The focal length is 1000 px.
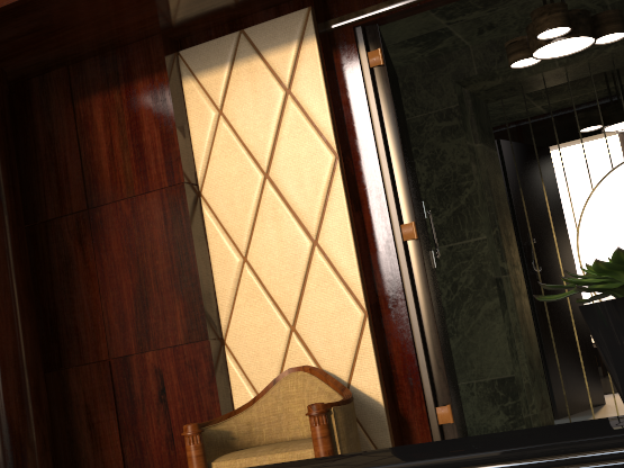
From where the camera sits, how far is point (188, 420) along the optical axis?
12.3 feet

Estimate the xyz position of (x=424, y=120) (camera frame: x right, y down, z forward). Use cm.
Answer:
(59, -59, 522)

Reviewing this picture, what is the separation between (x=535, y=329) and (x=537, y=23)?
1840mm

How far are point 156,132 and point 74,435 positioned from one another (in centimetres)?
125

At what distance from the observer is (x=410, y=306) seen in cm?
368

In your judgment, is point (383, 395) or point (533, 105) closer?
point (383, 395)

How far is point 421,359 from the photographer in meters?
3.65

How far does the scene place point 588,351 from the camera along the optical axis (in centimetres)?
513

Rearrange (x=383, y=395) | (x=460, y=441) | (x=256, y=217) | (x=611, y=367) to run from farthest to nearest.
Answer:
(x=256, y=217) > (x=383, y=395) > (x=460, y=441) > (x=611, y=367)

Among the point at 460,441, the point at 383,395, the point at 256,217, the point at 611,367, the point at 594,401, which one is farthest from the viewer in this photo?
the point at 594,401

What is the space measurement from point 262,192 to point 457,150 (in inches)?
65.3

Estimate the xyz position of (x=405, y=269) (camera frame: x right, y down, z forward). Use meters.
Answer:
(0.34, 0.13, 3.70)

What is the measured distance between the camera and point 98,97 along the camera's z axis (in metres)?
4.01

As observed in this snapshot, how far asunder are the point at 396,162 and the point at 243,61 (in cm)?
71

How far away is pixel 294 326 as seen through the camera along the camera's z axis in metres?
3.71

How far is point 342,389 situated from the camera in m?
3.42

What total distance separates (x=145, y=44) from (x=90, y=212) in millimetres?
705

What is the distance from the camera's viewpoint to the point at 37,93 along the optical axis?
4.13 m

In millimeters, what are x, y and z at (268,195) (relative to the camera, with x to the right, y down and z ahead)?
(-167, -147, 3772)

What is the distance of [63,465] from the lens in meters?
3.97

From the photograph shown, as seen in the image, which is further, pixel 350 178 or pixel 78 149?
pixel 78 149

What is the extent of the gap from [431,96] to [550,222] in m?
0.91

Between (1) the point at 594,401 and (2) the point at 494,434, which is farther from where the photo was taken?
(1) the point at 594,401
